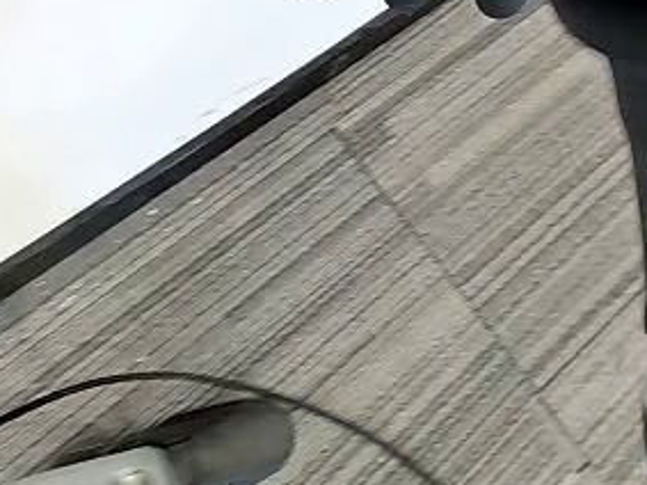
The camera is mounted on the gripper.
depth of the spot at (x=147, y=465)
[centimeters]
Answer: around 53.4 cm
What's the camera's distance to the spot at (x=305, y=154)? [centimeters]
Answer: around 62.5 cm
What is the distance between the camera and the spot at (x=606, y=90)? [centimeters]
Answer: around 70.4 cm
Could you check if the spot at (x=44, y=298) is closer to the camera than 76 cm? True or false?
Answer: true
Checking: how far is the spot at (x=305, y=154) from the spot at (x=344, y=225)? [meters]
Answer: around 0.072 m
